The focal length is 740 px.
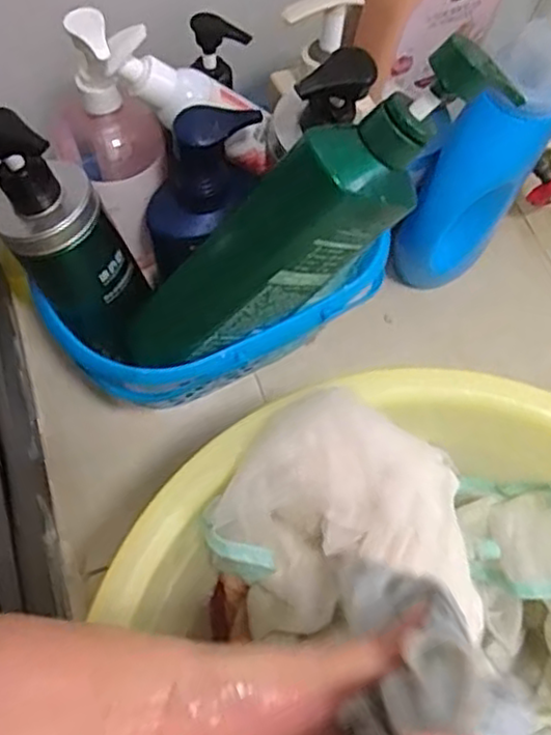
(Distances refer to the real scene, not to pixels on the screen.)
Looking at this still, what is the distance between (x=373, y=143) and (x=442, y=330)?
12.14 inches

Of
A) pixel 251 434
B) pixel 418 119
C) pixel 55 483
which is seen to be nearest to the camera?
pixel 418 119

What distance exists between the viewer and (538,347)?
66.5cm

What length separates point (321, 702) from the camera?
11.60 inches

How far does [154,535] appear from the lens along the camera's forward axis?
40.1cm

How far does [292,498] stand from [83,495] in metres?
0.224

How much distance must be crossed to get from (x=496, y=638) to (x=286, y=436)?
8.91 inches

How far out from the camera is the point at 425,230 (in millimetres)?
563

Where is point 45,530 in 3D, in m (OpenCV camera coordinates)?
(-0.165, 0.116, 0.535)

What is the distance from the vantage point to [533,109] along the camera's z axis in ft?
1.612

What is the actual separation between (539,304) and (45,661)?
545mm

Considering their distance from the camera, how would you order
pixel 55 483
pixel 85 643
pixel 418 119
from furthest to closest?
pixel 55 483, pixel 418 119, pixel 85 643

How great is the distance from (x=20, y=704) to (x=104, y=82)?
0.328 m

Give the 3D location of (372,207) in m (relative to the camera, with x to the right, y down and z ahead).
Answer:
(0.052, -0.087, 0.396)

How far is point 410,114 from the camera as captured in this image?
0.372 metres

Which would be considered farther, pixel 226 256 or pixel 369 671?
pixel 226 256

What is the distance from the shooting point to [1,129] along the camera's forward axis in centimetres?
37.9

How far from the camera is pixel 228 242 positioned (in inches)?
17.46

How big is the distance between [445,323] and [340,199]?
30.9 cm

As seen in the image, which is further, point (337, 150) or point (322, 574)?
point (322, 574)

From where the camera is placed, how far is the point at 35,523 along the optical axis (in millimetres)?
541

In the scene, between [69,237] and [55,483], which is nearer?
[69,237]

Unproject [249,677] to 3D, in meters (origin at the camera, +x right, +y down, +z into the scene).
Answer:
(-0.010, 0.119, 0.295)
